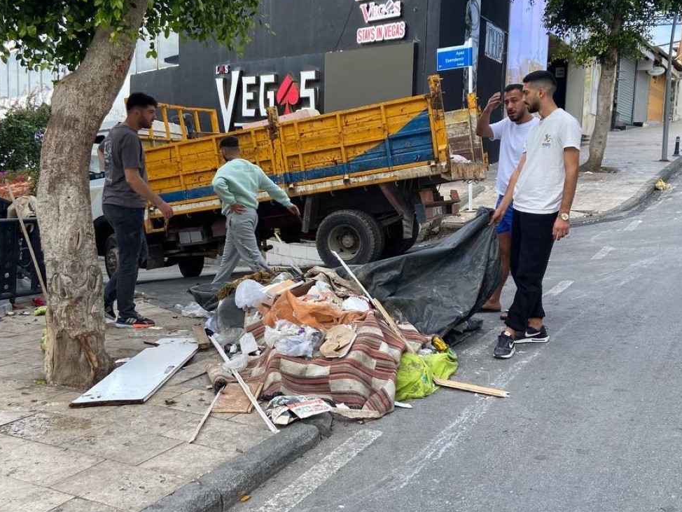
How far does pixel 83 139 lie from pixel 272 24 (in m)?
14.9

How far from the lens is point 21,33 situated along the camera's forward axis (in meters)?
4.71

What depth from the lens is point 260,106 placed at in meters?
19.0

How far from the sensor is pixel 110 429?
4.11 meters

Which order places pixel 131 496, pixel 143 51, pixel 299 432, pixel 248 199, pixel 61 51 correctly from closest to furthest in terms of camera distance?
pixel 131 496, pixel 299 432, pixel 61 51, pixel 248 199, pixel 143 51

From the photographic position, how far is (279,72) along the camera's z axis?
18489 mm

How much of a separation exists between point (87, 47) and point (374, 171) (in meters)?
4.69

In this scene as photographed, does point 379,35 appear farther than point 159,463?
Yes

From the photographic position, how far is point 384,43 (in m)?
16.6

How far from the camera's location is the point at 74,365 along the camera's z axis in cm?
490

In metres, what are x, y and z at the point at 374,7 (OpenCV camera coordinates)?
(0.79, -5.75, 16.73)

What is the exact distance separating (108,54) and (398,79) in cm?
1225

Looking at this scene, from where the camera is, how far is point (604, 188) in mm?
17025

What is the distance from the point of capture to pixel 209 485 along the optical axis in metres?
3.36

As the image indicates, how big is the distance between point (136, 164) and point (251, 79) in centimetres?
1342

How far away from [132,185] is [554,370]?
372 centimetres

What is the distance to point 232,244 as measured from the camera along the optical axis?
7.43m

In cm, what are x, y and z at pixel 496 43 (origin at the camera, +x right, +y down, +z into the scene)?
(436, -596, 2022)

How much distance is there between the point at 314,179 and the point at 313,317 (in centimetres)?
495

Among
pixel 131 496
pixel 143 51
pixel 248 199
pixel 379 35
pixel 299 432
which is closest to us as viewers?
pixel 131 496

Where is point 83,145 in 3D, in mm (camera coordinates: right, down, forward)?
(-1692, -728, 4787)

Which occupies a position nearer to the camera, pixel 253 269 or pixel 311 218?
pixel 253 269

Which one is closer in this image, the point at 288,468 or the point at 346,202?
the point at 288,468
